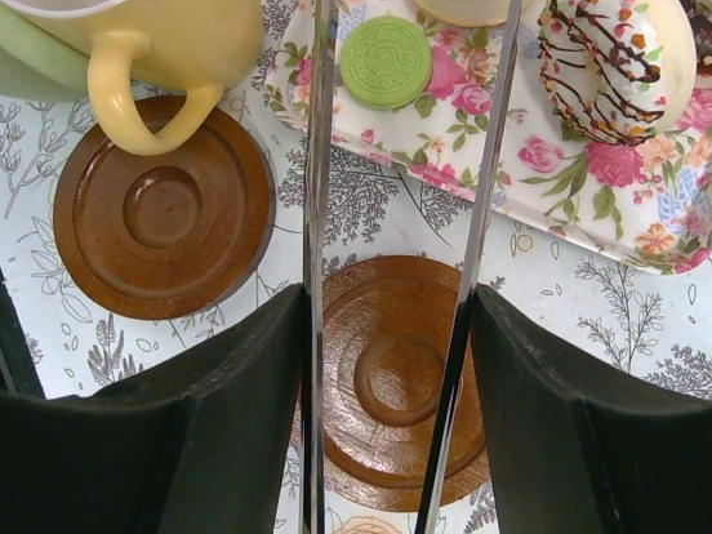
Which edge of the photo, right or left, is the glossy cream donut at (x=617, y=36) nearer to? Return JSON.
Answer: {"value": "right"}
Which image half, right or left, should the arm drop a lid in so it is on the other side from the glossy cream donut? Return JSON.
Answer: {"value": "left"}
